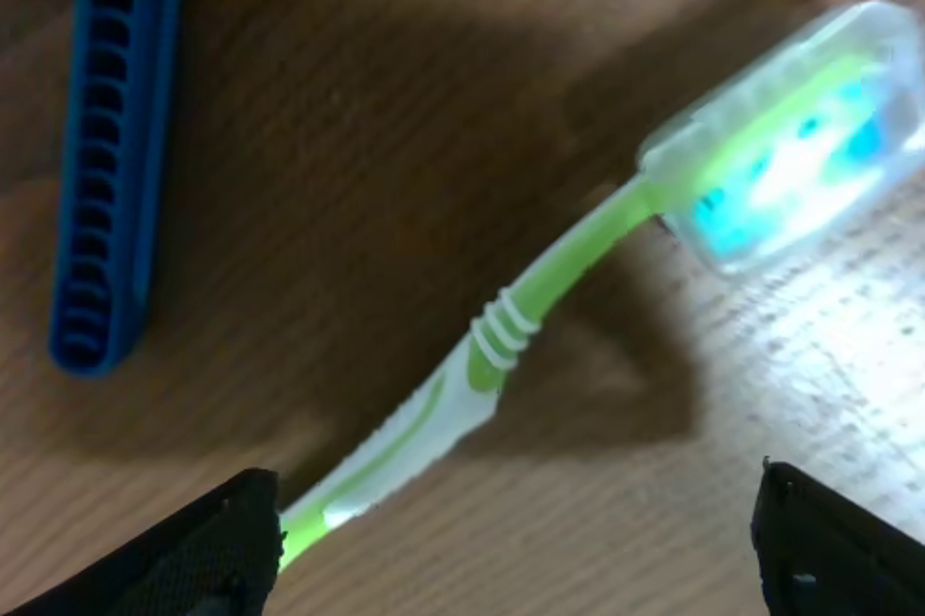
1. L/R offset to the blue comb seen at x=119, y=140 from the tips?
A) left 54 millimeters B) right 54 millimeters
A
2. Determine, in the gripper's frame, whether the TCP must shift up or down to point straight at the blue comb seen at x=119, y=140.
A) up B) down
A
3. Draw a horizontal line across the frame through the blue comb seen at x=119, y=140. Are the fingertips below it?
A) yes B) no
A
